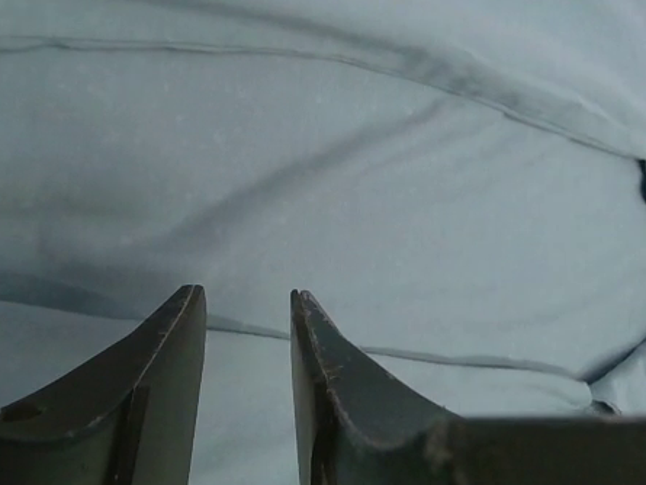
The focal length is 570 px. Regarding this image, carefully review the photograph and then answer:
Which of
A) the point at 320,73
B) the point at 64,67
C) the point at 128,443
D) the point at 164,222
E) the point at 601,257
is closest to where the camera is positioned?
the point at 128,443

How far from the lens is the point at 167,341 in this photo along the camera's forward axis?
0.101 m

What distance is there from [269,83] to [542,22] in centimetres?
16.8

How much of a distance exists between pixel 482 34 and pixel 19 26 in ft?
0.635

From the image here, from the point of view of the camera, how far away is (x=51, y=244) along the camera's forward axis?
0.166 m

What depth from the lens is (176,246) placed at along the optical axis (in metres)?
0.192

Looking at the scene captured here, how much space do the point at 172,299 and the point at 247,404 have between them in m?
0.105

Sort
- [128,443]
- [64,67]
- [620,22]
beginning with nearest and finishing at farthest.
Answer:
[128,443]
[64,67]
[620,22]

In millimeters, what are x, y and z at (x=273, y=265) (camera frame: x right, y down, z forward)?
(-19, 8, 218)

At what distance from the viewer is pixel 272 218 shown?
213 millimetres

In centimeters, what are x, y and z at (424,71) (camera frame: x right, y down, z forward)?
(4.3, -7.2, 24.0)

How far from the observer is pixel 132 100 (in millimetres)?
174

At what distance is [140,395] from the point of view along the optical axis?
0.079m

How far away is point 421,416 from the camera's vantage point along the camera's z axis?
74 mm

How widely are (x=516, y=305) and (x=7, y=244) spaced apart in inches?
9.88

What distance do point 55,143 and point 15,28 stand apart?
34 millimetres

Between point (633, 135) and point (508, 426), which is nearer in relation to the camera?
point (508, 426)

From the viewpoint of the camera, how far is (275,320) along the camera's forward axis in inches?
8.75

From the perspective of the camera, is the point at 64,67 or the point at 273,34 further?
the point at 273,34

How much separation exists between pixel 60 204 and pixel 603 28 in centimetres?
30.7

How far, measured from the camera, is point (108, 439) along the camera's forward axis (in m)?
0.062

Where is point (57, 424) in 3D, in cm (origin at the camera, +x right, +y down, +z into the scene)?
(-3.1, 2.1, 6.4)

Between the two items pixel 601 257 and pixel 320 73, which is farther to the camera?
pixel 601 257
